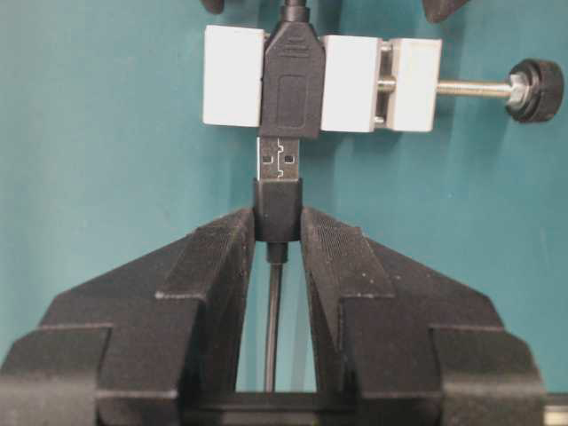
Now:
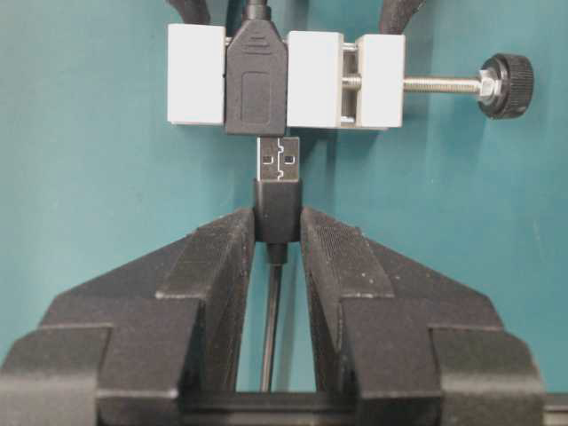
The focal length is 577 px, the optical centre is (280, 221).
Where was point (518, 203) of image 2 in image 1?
[534, 202]
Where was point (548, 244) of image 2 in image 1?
[557, 240]
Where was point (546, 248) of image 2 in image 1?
[555, 243]
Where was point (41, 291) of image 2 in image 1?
[73, 281]
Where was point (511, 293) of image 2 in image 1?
[519, 285]
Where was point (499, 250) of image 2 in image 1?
[511, 246]
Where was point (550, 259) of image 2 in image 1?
[558, 254]
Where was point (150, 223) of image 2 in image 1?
[180, 217]
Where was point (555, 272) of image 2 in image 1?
[561, 267]
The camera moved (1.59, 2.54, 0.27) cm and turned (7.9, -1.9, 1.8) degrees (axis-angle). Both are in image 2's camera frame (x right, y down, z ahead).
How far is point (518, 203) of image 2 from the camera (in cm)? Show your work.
Same point in image 1: (534, 202)
Lens distortion: small
Without the rotation = (534, 202) rotated by (-7.9, 1.9, -1.8) degrees = (559, 274)
Disparity in y = 274 − 203 = 71 px
Pixels from centre = 274 − 221 = 53 px
Depth = (focal length × move down − pixels from centre × move ahead) ÷ disparity = (577 × 2.54 − 53 × 0.27) ÷ 71 = (1465.58 − 14.31) ÷ 71 = 1451.27 ÷ 71 = 20.4 cm
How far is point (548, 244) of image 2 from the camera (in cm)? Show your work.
Same point in image 1: (557, 240)
Lens distortion: small
Without the rotation = (557, 240) rotated by (-7.9, 1.9, -1.8) degrees = (587, 312)
Disparity in y = 312 − 244 = 68 px
Pixels from centre = 312 − 221 = 91 px
Depth = (focal length × move down − pixels from centre × move ahead) ÷ disparity = (577 × 2.54 − 91 × 0.27) ÷ 68 = (1465.58 − 24.57) ÷ 68 = 1441.01 ÷ 68 = 21.2 cm
